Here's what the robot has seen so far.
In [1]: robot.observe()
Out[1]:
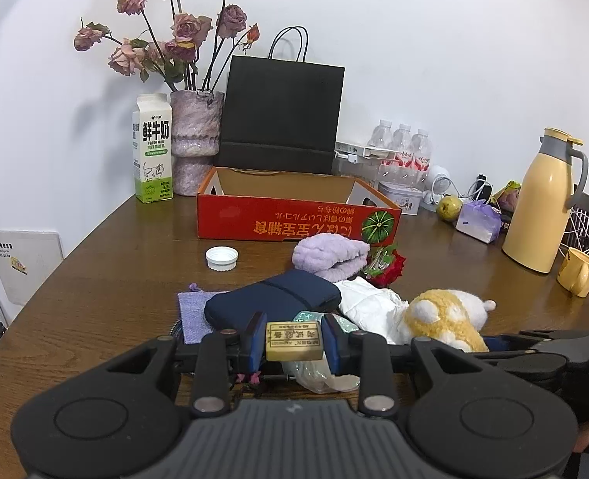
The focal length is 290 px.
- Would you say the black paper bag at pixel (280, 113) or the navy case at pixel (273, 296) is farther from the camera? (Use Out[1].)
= black paper bag
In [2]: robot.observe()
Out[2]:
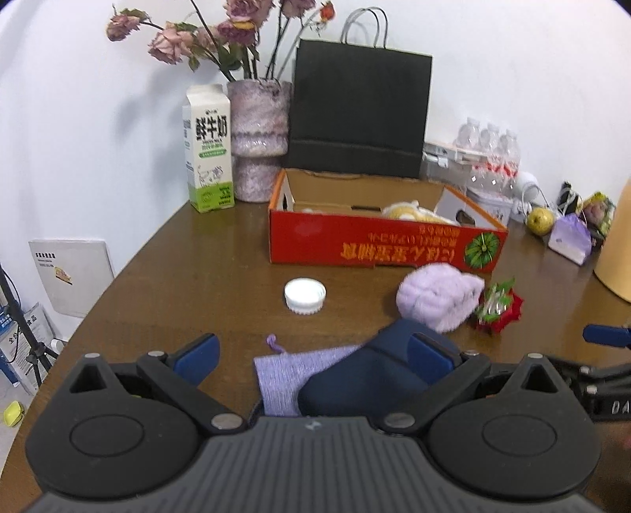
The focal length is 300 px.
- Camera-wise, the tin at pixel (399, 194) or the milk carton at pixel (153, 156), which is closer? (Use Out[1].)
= milk carton
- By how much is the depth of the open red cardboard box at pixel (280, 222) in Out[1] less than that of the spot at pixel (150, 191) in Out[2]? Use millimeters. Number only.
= 213
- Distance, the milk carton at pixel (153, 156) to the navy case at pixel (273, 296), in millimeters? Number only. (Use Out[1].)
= 449
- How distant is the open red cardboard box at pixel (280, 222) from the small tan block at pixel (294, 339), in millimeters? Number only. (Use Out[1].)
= 310
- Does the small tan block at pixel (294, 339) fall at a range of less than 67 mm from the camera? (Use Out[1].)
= No.
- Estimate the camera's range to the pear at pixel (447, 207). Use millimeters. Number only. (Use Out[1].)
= 663
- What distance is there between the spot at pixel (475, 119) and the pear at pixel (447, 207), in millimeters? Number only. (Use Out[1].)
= 367
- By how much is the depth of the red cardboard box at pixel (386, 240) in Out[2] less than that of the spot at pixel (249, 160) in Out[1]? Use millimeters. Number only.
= 266
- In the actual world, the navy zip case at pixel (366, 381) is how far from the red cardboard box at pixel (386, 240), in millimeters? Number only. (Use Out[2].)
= 212
